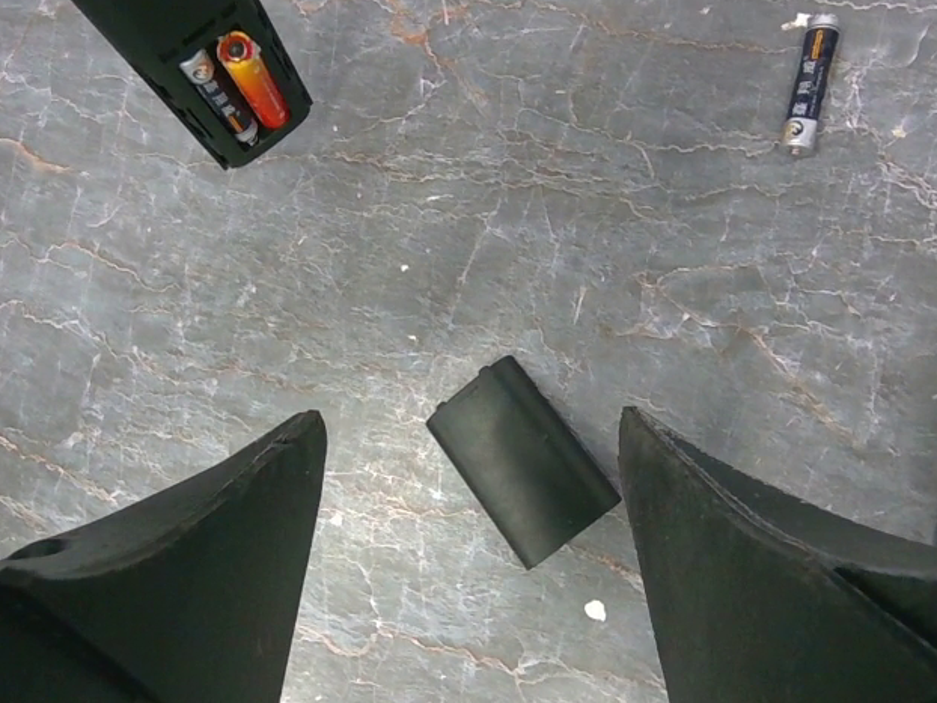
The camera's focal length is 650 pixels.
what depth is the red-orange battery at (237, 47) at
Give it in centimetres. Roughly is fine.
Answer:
18 cm.
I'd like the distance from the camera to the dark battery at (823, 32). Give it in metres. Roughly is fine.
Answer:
0.20 m.
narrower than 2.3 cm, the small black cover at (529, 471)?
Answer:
No.
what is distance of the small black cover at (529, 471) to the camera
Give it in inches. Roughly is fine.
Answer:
8 in.
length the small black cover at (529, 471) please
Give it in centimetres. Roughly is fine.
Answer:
6 cm.
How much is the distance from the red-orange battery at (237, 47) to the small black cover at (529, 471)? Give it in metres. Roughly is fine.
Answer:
0.16 m.
